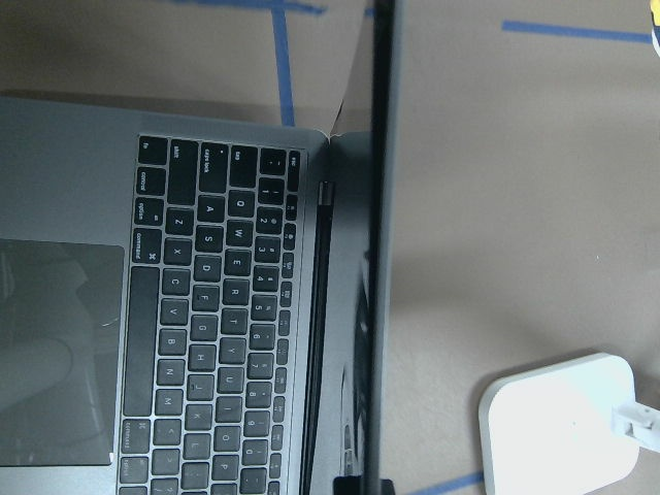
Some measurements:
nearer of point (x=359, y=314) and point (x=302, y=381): point (x=359, y=314)
